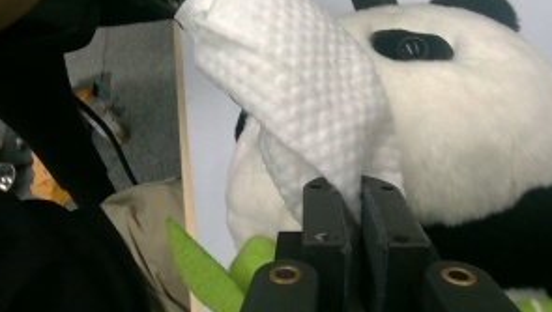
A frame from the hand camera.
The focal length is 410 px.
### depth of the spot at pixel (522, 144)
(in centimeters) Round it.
The depth is 13cm.

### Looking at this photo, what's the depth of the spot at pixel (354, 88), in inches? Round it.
The camera is 5in from the spot at pixel (354, 88).

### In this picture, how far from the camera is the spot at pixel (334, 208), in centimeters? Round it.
That's 9cm.

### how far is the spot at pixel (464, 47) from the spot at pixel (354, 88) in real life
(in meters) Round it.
Around 0.05m.

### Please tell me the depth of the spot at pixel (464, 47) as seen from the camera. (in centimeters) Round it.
Depth: 15cm.

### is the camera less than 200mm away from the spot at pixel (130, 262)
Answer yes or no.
no

